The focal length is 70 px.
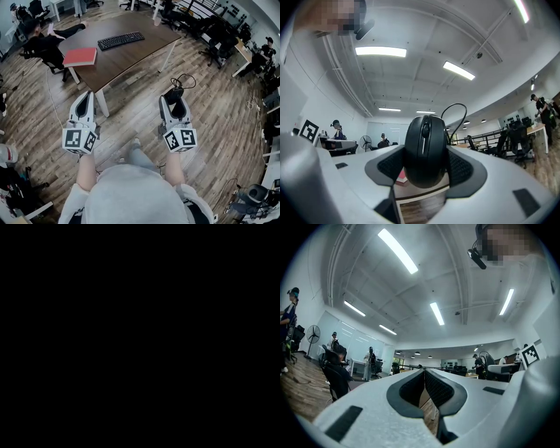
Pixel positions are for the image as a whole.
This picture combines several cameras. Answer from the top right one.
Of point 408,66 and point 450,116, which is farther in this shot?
point 450,116

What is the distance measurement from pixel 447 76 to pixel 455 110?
2.130 metres

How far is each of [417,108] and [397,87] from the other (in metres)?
2.318

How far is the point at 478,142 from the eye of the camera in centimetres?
233.8

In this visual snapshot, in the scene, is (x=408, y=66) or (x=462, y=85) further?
(x=462, y=85)

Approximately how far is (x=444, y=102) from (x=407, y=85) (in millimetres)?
3050

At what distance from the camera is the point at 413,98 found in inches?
174.29

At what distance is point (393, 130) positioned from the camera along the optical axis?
14.851ft

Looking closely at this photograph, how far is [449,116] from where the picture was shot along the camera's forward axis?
4658 millimetres

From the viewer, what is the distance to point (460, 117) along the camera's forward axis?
3703 mm

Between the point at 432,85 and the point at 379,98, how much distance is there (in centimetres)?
317.1

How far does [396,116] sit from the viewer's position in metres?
4.945

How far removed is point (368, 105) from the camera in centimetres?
415.5

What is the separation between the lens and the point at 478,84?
2.531 m

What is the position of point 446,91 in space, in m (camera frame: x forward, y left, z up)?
(3.884, -1.543, 1.213)

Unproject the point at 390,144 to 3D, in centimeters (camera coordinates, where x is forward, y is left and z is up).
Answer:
(413.5, 183.7, -200.8)

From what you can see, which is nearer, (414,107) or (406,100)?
(406,100)
